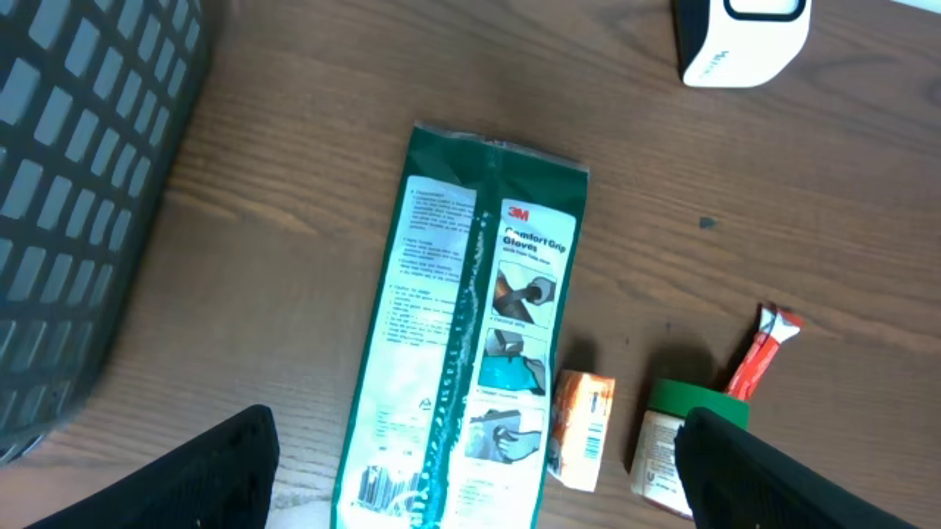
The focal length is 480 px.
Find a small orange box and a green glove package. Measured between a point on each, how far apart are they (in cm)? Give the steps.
Small orange box: at (582, 403), depth ~ 32.1 cm
Green glove package: at (443, 460), depth ~ 31.1 cm
Gap across the image ~ 9.9 cm
Depth gap = 32.1 - 31.1 = 1.0 cm
Straight-line distance = sqrt(gap across the image**2 + depth gap**2) = sqrt(9.9**2 + 1.0**2) = 10.0 cm
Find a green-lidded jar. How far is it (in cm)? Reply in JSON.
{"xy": [678, 397], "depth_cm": 34.7}
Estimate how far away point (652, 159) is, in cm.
41.4
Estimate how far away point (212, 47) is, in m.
0.379
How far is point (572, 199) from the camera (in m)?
0.360
